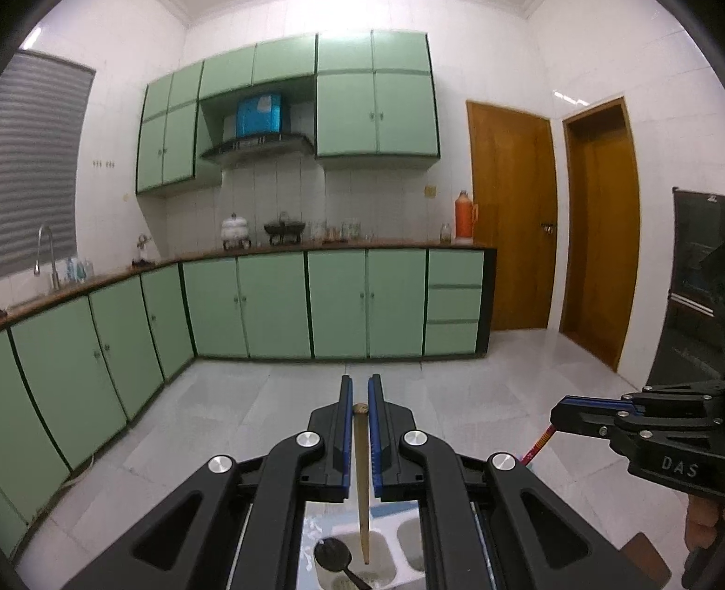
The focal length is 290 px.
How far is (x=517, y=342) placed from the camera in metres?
2.097

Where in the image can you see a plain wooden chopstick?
(362, 481)

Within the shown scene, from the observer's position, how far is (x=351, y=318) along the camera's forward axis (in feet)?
5.845

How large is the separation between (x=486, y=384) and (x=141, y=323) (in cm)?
206.8

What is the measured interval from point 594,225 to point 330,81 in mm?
2390

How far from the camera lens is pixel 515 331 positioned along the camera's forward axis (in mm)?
2322

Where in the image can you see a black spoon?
(338, 563)

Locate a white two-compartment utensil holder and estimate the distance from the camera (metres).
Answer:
[396,549], 0.180 metres

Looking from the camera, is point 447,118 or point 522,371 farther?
point 447,118

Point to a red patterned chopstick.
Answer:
(538, 446)

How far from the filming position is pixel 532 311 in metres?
2.333

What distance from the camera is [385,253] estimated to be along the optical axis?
1677 millimetres

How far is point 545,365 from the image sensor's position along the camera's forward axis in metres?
1.678

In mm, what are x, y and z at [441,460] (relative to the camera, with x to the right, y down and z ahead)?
(21, 44, 65)

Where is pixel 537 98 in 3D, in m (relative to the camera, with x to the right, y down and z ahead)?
(1.635, -1.866, 1.822)

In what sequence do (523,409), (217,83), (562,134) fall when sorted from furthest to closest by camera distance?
(562,134)
(217,83)
(523,409)

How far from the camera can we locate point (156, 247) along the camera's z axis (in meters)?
2.009

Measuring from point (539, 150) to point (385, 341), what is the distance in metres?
2.163

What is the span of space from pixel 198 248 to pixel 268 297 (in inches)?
41.61

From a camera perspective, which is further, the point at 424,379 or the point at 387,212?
the point at 387,212

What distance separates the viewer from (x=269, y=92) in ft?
5.400
